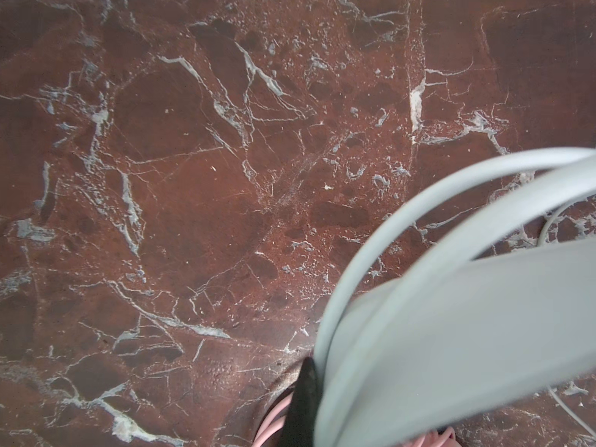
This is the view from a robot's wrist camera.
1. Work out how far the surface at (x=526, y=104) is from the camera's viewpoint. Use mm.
I'd estimate 214 millimetres.
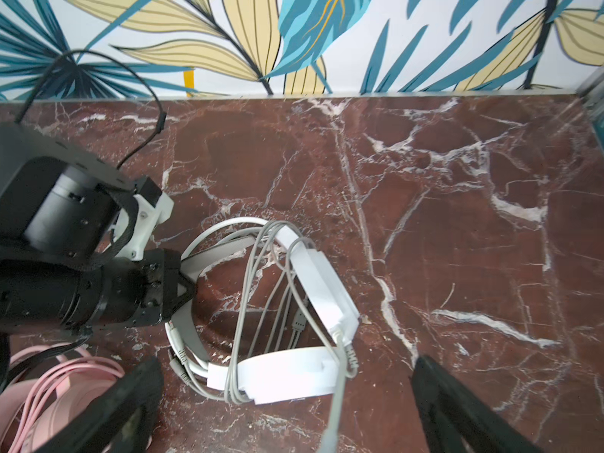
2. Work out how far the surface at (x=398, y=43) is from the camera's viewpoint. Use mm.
I'd estimate 397 millimetres.
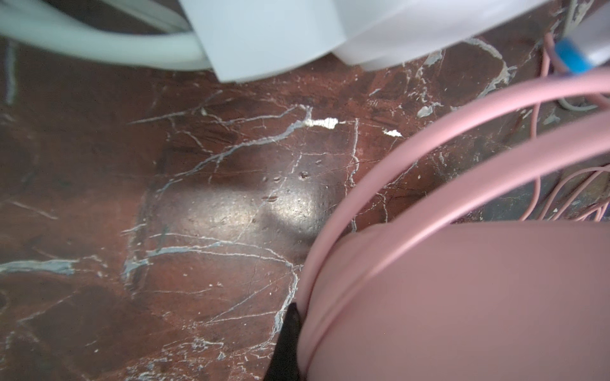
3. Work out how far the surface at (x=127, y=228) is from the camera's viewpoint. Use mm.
I'd estimate 115 millimetres.
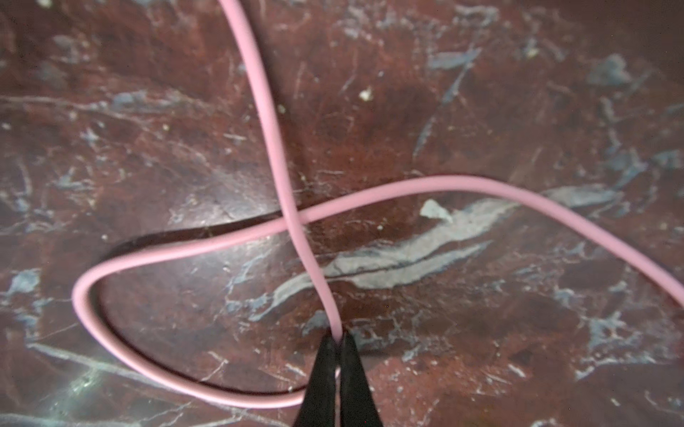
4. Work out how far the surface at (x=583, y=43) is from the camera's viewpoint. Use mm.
I'd estimate 60 millimetres.
